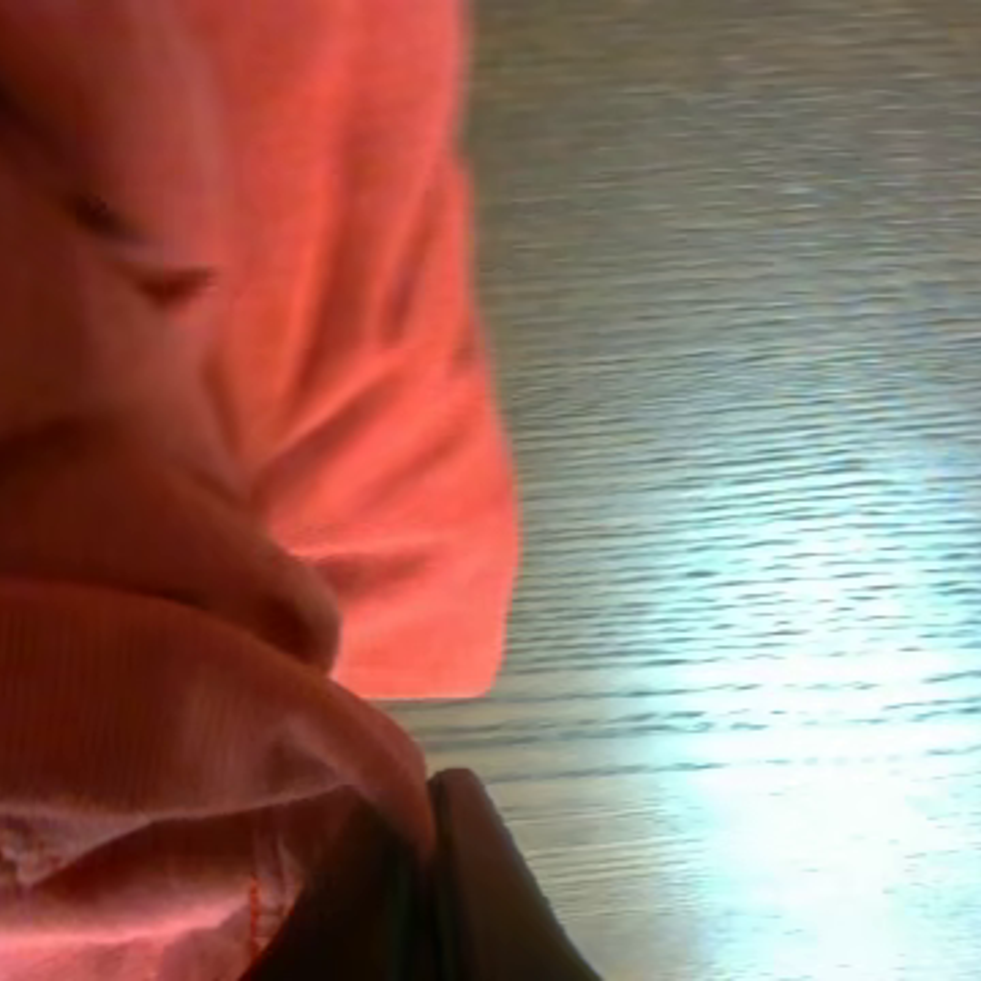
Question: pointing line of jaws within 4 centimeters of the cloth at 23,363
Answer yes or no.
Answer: No.

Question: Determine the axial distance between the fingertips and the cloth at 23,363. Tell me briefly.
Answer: Along the tool axis, the cloth at 23,363 sits beyond the tool tip by 0.040 meters.

